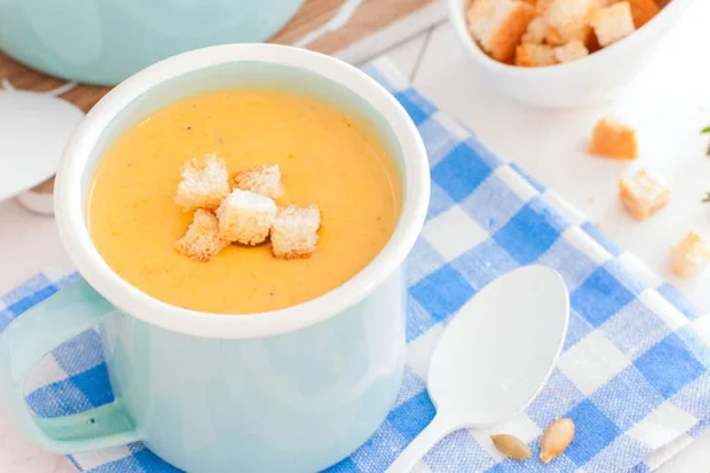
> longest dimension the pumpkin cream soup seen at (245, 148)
Around 7.8 centimetres, longest side.
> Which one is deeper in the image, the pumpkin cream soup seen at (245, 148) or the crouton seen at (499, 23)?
Looks like the crouton.
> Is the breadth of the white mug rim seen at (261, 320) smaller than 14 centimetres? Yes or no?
Yes.
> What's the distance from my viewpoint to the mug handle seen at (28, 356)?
Depth: 40.6 centimetres.
